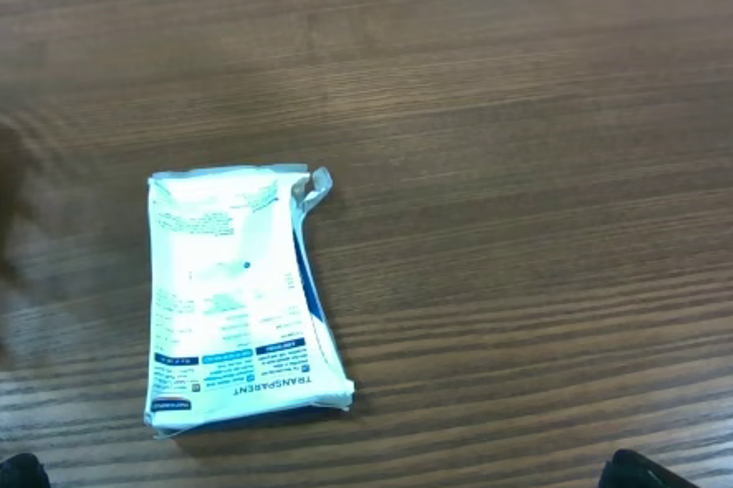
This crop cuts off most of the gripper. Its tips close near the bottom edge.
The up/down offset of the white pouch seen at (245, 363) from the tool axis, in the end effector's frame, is 4.7 centimetres down.
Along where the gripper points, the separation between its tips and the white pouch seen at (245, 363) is 10.9 centimetres.
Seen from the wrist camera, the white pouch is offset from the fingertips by 3.3 centimetres left.
